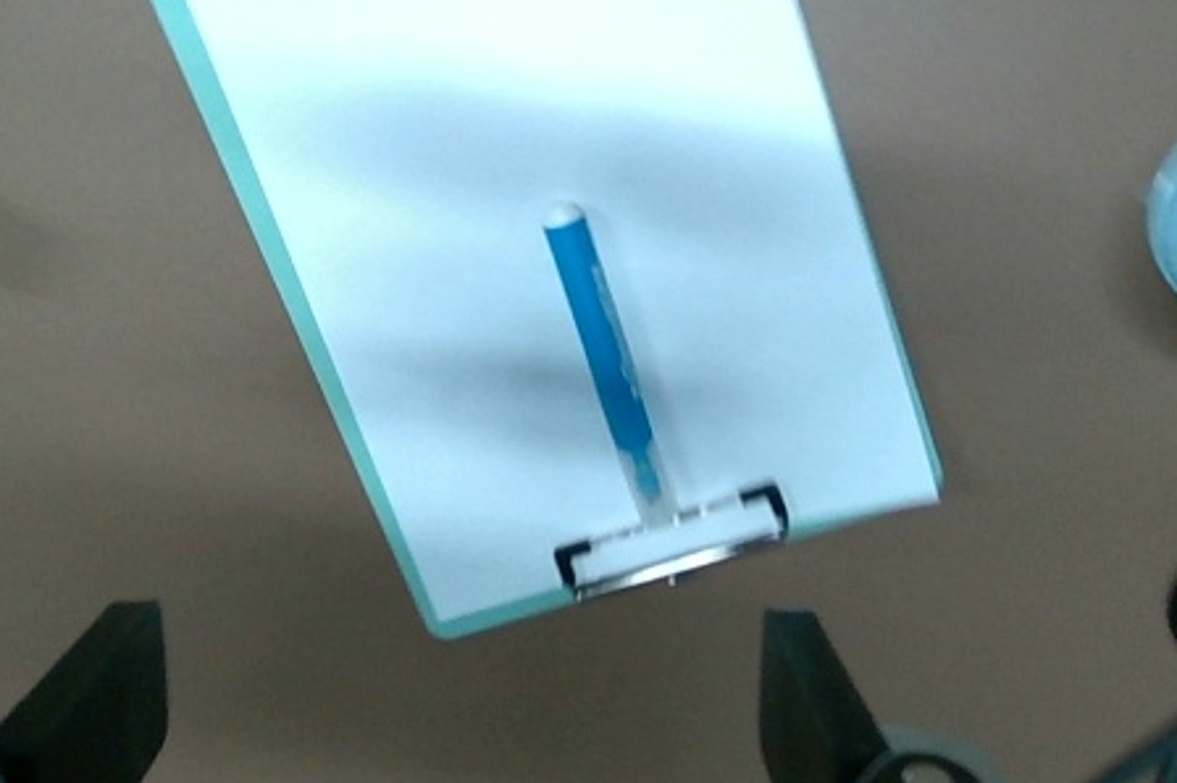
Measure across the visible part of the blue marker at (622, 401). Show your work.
Physical size ≈ 13.3 cm
Edges: (560, 209), (660, 519)
Size in pixels = sqrt((660 - 560)^2 + (519 - 209)^2) = 326 px
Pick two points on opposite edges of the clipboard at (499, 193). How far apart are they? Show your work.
Physical size ≈ 22.0 cm
Edges: (269, 263), (823, 97)
Size in pixels = sqrt((823 - 269)^2 + (263 - 97)^2) = 578 px
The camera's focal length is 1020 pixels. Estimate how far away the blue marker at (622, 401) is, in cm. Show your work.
Depth = focal length * physical size / size in pixels = 1020 * 13.3 / 326 = 41.6 cm
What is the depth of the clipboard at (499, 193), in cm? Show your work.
Depth = focal length * physical size / size in pixels = 1020 * 22.0 / 578 = 38.8 cm
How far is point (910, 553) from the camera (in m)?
0.409
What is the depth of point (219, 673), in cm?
44.6
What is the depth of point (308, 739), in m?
0.451
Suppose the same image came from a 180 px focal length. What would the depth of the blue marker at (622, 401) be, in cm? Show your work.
Depth = focal length * physical size / size in pixels = 180 * 13.3 / 326 = 7.3 cm
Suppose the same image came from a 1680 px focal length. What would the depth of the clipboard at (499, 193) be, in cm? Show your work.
Depth = focal length * physical size / size in pixels = 1680 * 22.0 / 578 = 63.9 cm
